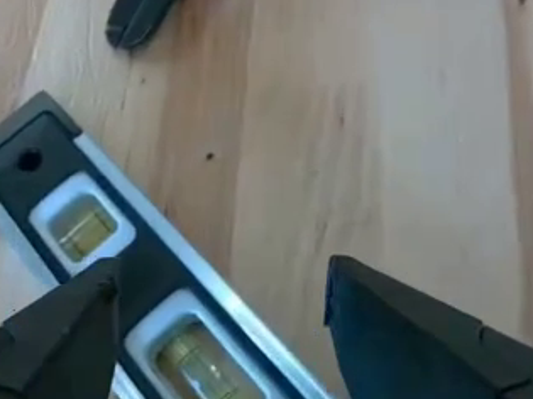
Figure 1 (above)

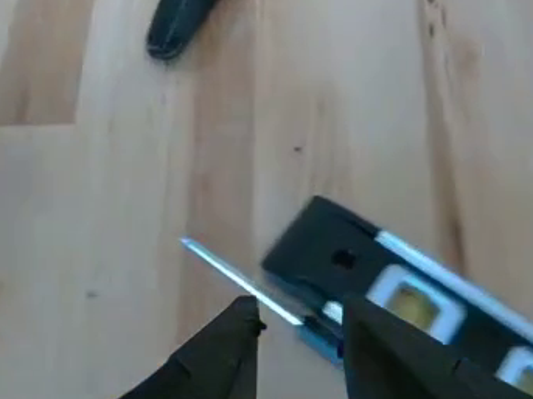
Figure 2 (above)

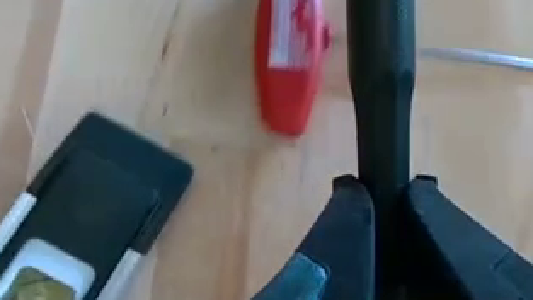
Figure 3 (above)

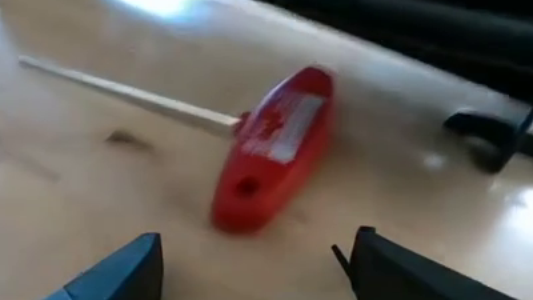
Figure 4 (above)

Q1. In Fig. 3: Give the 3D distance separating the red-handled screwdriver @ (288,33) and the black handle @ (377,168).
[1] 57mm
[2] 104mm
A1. 2

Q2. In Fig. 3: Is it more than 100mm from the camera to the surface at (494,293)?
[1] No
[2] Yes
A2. 1

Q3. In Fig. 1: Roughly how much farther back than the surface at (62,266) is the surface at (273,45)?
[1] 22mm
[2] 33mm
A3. 2

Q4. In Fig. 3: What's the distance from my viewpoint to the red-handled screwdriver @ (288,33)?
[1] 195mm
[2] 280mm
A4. 1

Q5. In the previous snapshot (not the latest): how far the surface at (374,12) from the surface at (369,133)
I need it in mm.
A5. 23mm

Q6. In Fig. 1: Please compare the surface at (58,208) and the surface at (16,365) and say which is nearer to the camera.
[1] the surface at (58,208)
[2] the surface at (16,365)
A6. 2

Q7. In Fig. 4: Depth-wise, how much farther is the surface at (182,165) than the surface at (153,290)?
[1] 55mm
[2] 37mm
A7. 1

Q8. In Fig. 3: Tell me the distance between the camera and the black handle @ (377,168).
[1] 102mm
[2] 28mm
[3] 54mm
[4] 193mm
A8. 1

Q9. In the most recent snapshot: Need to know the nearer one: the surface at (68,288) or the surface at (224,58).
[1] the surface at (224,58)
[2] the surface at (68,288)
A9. 2

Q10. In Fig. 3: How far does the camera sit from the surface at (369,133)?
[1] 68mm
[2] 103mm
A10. 2

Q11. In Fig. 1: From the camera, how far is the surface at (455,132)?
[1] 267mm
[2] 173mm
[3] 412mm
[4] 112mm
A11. 2

